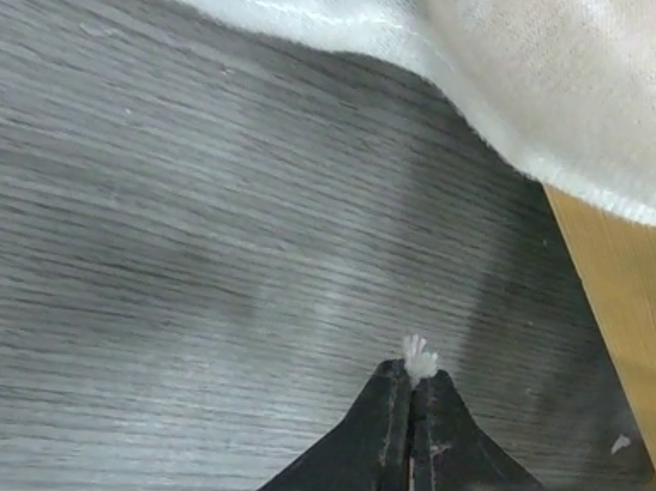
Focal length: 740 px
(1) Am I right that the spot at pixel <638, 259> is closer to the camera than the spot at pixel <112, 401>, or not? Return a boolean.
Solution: True
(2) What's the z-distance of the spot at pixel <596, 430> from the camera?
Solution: The distance between the camera and the spot at pixel <596, 430> comes out to 25.7 cm.
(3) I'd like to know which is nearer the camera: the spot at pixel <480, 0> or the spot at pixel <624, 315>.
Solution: Looking at the spot at pixel <480, 0> and the spot at pixel <624, 315>, the camera sits closer to the spot at pixel <480, 0>.
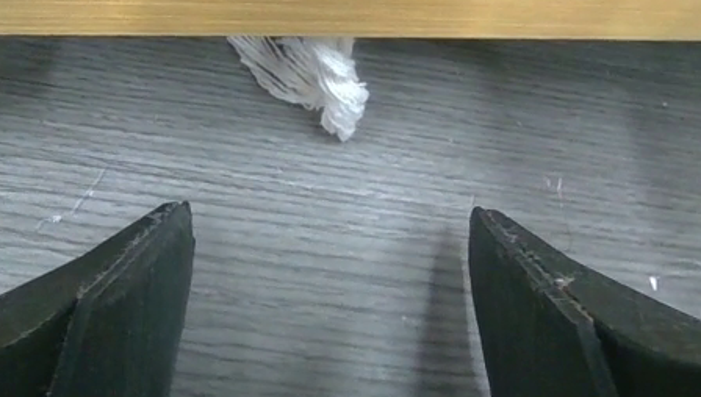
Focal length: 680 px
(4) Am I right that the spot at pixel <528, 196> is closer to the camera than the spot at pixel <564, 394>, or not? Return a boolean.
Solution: False
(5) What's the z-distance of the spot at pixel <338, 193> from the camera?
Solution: The distance between the camera and the spot at pixel <338, 193> comes out to 16.6 cm.
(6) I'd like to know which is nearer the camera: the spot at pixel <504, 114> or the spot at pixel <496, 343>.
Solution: Looking at the spot at pixel <504, 114> and the spot at pixel <496, 343>, the camera sits closer to the spot at pixel <496, 343>.
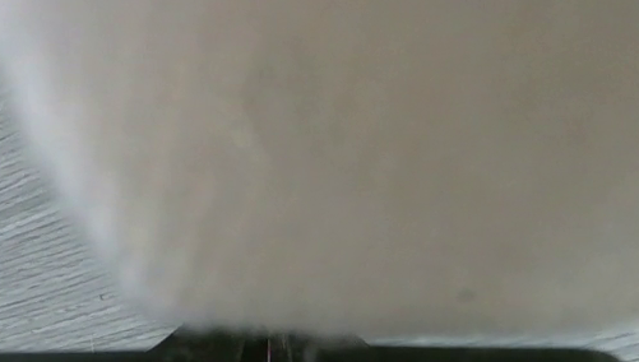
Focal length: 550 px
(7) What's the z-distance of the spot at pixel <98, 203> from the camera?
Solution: The distance between the camera and the spot at pixel <98, 203> comes out to 14.9 cm.
